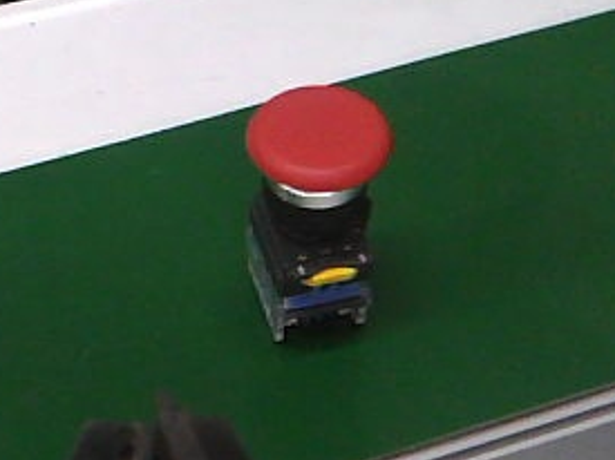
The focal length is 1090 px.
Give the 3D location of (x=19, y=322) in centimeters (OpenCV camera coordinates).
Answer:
(-9.1, 3.0, 34.0)

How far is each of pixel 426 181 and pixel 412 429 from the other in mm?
98

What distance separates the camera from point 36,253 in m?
0.359

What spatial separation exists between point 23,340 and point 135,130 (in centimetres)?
17.6

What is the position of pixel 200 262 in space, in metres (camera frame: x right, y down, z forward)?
(-0.035, 0.011, 0.360)

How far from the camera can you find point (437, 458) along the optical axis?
32.6 cm

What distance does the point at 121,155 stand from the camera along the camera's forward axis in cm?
38.9

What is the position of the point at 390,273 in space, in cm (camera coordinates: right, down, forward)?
(2.6, 1.4, 36.1)

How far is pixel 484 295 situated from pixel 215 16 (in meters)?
0.248

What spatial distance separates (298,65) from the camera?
0.525 m

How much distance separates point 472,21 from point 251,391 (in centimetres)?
28.3

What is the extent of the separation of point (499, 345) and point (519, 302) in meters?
0.018

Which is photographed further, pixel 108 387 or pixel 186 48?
pixel 186 48

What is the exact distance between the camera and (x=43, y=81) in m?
0.510

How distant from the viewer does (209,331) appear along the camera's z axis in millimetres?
342

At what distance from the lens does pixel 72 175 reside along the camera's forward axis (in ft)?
1.251

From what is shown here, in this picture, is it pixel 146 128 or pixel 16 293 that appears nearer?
pixel 16 293

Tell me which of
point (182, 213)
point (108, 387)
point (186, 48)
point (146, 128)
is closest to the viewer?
point (108, 387)

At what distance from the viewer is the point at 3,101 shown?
50.0 centimetres

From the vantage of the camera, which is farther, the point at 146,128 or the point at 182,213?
the point at 146,128

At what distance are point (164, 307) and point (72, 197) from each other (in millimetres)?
58

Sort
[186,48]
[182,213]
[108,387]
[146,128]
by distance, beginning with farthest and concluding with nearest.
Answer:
[186,48] → [146,128] → [182,213] → [108,387]

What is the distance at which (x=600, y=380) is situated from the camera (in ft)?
1.112
